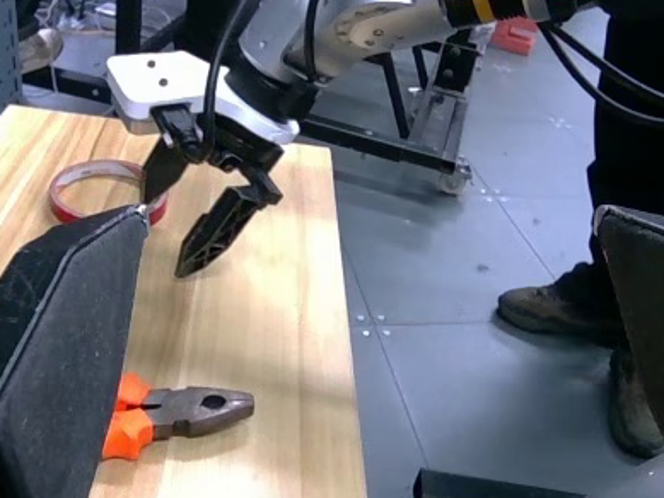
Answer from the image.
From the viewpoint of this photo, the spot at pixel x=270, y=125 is 0.395 m away.
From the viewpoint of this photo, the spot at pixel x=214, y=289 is 0.432 m away.
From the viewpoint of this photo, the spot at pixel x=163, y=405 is 0.341 m away.
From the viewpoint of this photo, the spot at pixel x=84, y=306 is 0.079 m away.
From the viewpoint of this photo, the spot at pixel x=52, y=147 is 0.538 m away.
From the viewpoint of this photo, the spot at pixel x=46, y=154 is 0.527 m away.
